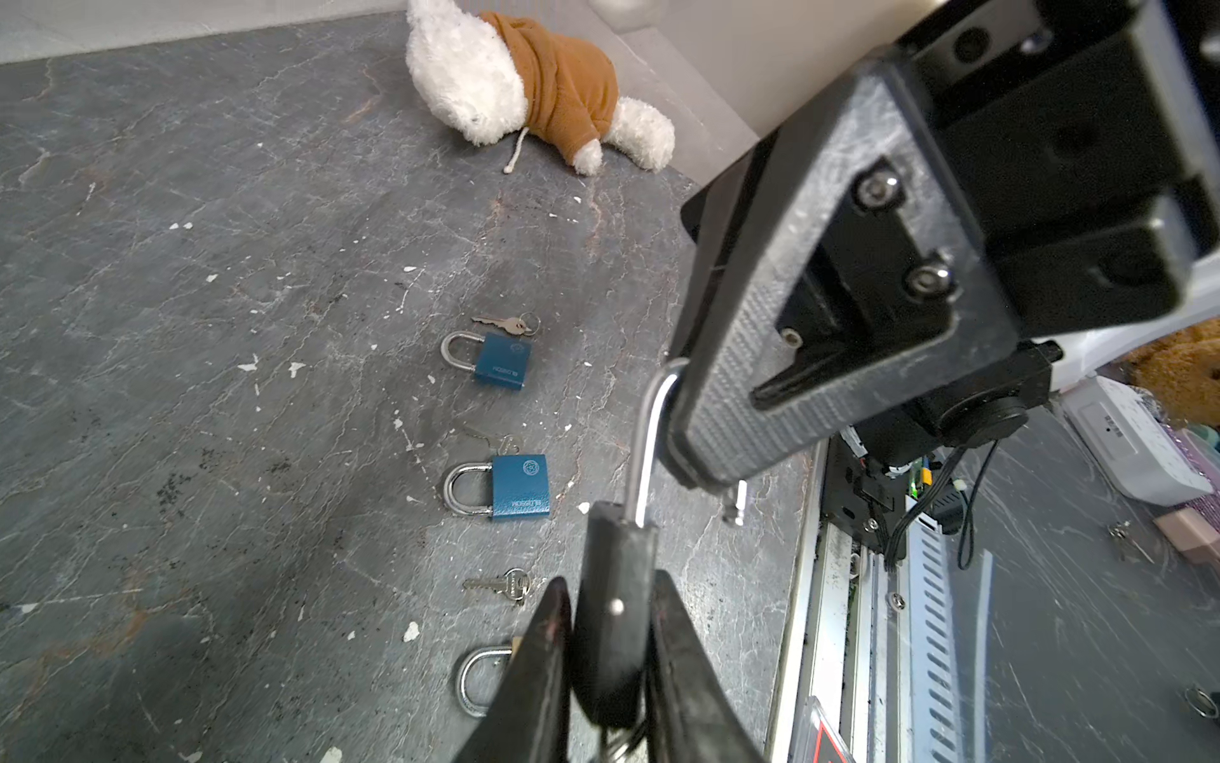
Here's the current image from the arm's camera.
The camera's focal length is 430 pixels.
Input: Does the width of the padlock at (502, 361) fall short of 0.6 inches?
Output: no
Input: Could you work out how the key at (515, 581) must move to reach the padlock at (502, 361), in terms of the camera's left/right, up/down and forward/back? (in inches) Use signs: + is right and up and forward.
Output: [-0.9, 4.6, 2.6]
